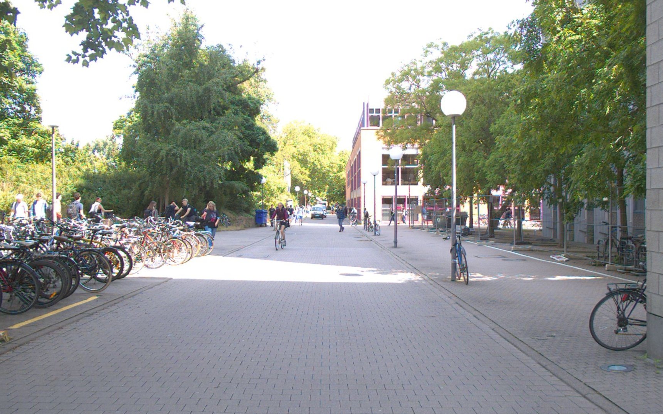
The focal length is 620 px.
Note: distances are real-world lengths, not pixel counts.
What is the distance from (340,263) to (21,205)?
42.9 ft

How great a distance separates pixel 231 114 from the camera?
46.2 metres

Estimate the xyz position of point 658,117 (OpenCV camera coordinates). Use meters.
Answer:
(3.29, -0.86, 6.19)

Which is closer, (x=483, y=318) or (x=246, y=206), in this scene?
(x=483, y=318)

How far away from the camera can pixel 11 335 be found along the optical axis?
7438mm

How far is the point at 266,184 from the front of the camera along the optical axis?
6094 cm

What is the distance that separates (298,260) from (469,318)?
10705 millimetres

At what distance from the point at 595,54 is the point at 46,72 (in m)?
36.2

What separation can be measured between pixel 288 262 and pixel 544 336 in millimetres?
11512

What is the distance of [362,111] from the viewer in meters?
63.2

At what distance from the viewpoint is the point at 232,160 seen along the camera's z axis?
42.6 metres

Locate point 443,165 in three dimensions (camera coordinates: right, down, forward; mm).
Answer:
(5640, -2009, 31179)

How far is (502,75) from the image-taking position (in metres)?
29.8

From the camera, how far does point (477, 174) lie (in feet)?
89.3

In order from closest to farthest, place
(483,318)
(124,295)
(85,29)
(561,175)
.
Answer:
(85,29) < (483,318) < (124,295) < (561,175)

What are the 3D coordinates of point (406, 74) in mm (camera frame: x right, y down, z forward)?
(5473, -9143, 45077)

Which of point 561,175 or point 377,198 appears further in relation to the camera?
point 377,198

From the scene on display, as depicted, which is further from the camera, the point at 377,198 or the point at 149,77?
the point at 377,198

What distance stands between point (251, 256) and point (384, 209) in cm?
4297

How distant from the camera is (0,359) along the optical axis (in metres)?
6.33

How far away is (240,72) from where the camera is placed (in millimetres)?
41912

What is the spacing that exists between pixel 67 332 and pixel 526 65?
11.5 metres

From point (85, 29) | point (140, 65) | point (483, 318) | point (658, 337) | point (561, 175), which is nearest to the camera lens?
point (658, 337)
